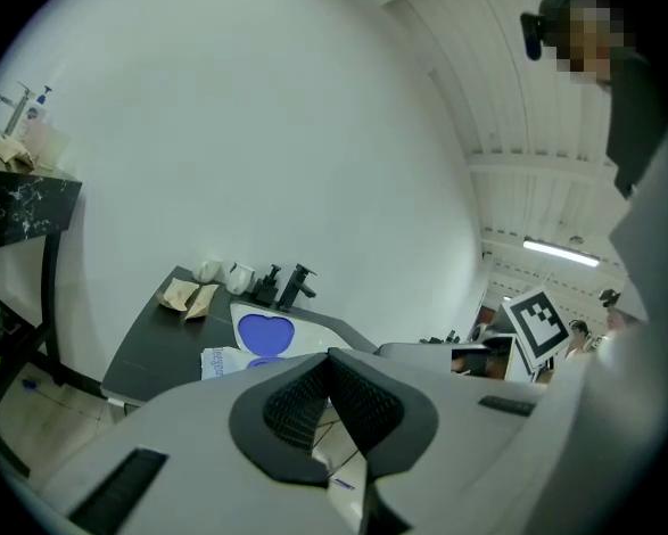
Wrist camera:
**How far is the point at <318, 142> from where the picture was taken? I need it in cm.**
57.8 cm

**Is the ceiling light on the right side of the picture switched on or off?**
The ceiling light is switched on.

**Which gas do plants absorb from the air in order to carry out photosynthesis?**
Plants absorb carbon dioxide from the air for photosynthesis.

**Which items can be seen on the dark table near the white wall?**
The table holds two white cup-like objects, two black objects resembling pump tops, pieces of brown paper-like material, and a white and purple package.

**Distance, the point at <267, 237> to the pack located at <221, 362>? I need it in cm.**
45.7 cm

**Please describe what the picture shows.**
A wide-angle view from a gripper shows its two dark jaws in front of a small dark table holding various items against a white wall, with people visible on the right side of a large room.

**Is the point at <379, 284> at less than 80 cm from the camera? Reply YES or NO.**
NO

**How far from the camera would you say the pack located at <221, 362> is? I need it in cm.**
18.7 cm

